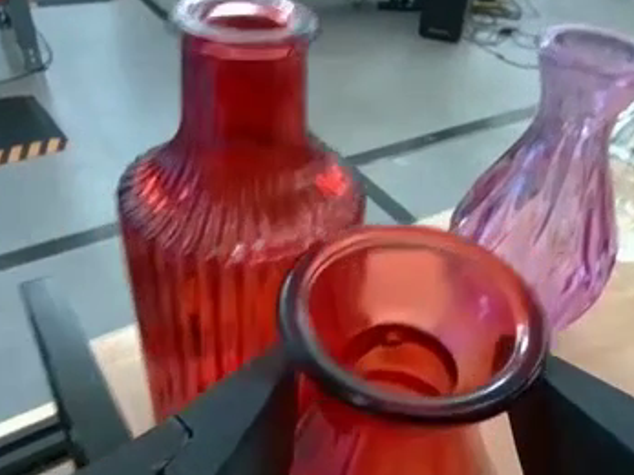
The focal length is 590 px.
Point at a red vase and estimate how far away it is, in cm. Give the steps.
Location: (236, 194)
Edge pixels: (120, 217), (350, 175)
Apparent size = sqrt((350 - 120)^2 + (217 - 175)^2) = 234 px
Real size ≈ 5.3 cm
Depth = focal length * real size / apparent size = 590 * 5.3 / 234 = 13.4 cm
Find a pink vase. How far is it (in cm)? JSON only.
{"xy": [532, 212], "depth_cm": 19.2}
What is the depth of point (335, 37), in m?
3.19
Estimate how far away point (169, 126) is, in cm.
226.8
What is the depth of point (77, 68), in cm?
255.3
